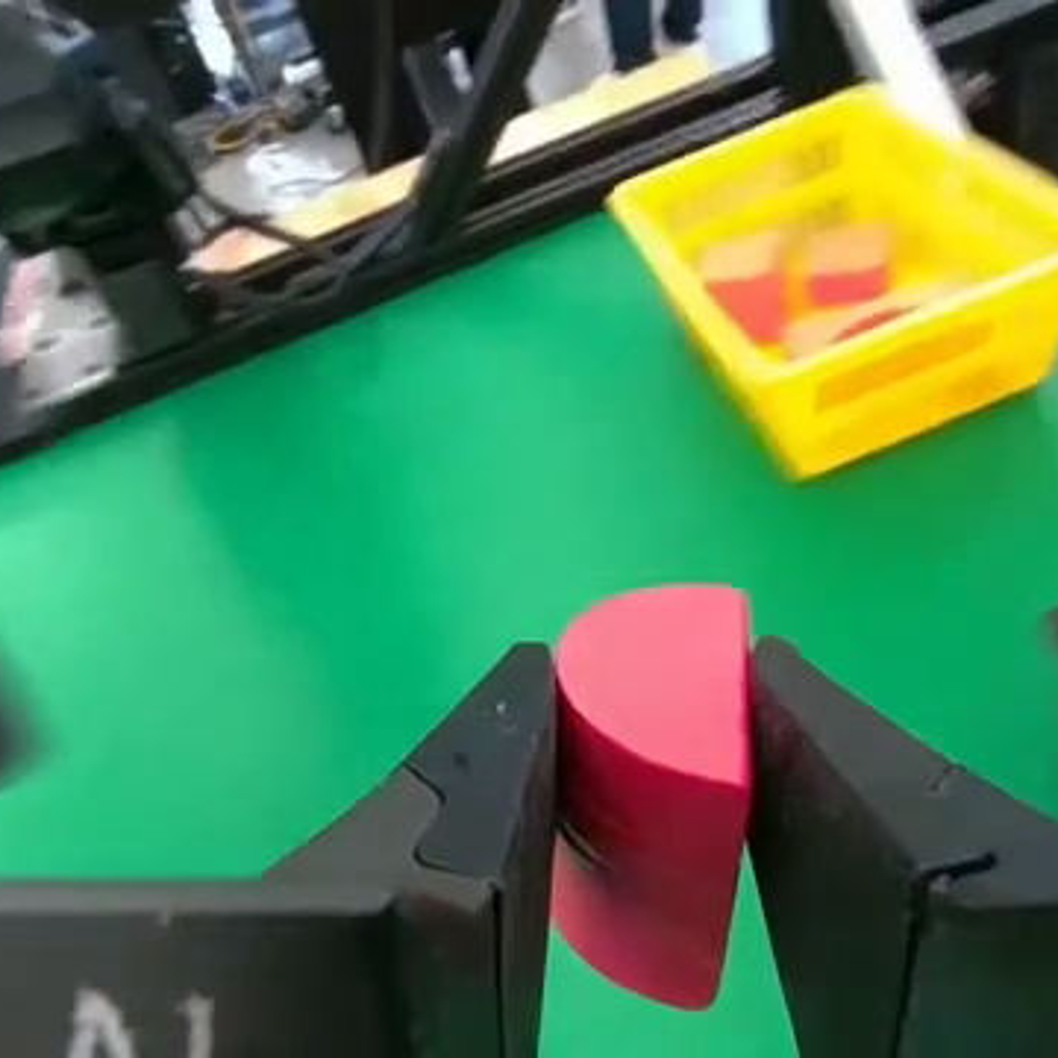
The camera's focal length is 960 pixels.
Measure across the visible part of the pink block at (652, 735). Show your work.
Physical span ~ 4.2 cm
Opposite edges: (649, 997), (654, 588)
Span in pixels = sqrt((654 - 649)**2 + (997 - 588)**2) = 409 px
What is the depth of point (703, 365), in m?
0.374
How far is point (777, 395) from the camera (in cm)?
28.0
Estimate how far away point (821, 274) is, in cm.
37.0
